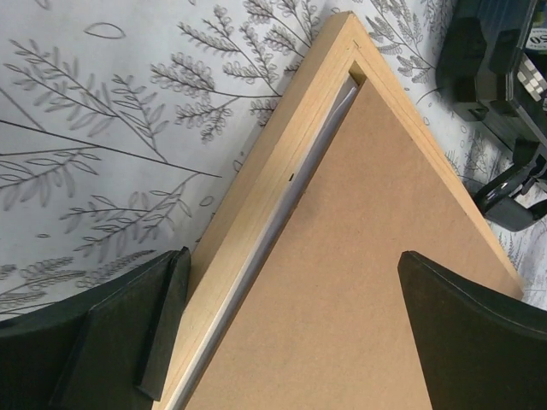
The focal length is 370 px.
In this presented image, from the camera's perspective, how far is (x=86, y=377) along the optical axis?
79mm

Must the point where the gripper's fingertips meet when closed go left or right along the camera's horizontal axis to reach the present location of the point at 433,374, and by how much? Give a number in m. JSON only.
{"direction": "right", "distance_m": 0.040}

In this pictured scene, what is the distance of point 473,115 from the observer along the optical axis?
0.787 feet

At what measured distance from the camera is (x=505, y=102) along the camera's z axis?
0.204 meters

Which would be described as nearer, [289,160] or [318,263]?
[289,160]

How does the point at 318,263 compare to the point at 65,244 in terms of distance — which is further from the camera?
the point at 318,263

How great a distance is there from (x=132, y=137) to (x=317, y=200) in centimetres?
9.1

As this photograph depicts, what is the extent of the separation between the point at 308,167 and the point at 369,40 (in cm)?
6.9

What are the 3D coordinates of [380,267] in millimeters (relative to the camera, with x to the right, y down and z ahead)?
(69, 40, 232)

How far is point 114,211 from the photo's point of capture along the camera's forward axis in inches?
5.36

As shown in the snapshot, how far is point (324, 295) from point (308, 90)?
0.370ft

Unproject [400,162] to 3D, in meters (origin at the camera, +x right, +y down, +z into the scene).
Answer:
(0.077, -0.025, 0.217)

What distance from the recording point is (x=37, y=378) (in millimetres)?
65

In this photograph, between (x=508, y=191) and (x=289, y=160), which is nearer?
(x=289, y=160)

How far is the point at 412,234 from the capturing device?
0.246 meters

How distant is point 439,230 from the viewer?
0.875 ft

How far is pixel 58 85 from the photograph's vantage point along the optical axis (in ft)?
0.388

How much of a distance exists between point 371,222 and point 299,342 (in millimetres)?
80

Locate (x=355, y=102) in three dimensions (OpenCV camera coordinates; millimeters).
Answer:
(41, -51, 183)

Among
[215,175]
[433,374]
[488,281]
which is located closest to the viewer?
[433,374]

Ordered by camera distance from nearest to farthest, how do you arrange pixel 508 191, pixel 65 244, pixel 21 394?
1. pixel 21 394
2. pixel 65 244
3. pixel 508 191

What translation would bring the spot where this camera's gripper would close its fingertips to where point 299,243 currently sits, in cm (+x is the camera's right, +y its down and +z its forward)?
(0.5, -0.1, 3.6)

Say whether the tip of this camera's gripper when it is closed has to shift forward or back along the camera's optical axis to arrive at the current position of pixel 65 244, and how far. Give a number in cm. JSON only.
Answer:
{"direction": "back", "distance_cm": 2.0}

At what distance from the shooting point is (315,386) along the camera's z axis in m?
0.221

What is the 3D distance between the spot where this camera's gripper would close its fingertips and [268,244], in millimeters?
28

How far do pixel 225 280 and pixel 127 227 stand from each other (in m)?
0.045

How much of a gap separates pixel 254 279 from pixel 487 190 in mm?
217
